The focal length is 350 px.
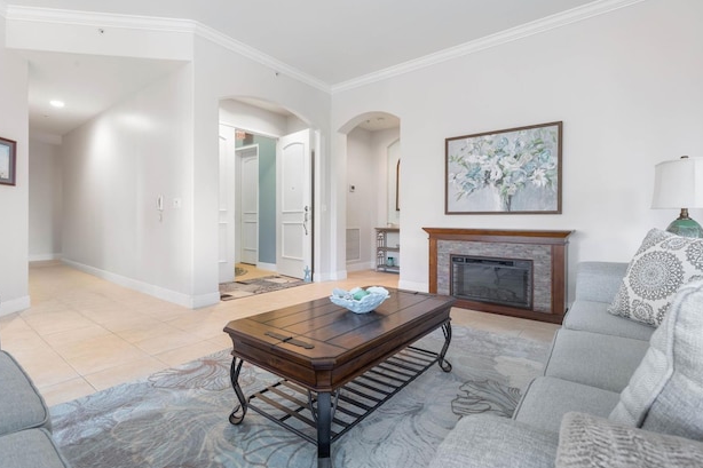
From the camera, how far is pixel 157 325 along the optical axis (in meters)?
3.09

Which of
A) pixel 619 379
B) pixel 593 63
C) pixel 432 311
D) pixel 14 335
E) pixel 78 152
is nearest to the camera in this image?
pixel 619 379

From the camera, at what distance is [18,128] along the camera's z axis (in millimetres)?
3467

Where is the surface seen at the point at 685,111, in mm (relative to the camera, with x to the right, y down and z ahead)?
(2749, -1010, 2910)

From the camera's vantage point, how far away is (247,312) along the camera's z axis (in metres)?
3.49

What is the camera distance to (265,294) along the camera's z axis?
4358mm

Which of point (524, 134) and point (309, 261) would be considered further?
point (309, 261)

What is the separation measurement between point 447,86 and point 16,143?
4.56 m

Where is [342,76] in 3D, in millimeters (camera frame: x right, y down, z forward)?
(-121, -2199, 4913)

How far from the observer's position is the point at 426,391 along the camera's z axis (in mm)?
1890

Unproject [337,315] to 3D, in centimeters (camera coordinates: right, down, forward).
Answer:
(-7, 41, 179)

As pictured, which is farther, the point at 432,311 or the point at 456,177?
the point at 456,177

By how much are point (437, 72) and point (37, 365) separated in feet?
15.1

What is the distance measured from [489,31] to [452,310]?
2978mm

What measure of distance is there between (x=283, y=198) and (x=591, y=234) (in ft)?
13.9

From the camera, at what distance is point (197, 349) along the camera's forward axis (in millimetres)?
2522

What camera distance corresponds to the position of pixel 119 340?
2705 millimetres

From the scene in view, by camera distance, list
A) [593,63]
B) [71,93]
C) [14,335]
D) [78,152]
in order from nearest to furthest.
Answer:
[14,335], [593,63], [71,93], [78,152]

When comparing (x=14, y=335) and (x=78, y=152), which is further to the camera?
(x=78, y=152)

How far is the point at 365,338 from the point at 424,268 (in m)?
3.11

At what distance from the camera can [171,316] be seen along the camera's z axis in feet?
11.1

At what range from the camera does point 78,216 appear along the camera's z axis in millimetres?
6417

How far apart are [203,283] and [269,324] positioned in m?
2.46
